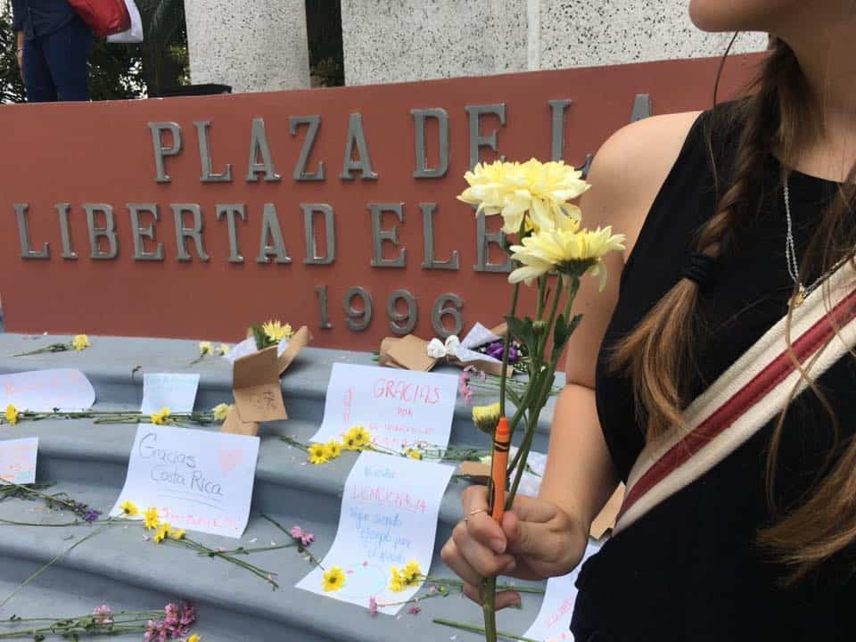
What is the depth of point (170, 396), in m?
2.13
